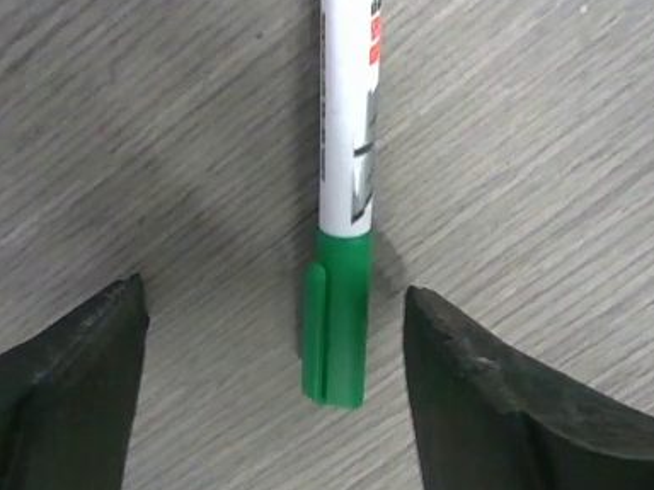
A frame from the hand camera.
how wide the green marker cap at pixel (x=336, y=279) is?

Roughly 1.3 cm.

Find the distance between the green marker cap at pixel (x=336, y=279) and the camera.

The depth is 14.6 cm.

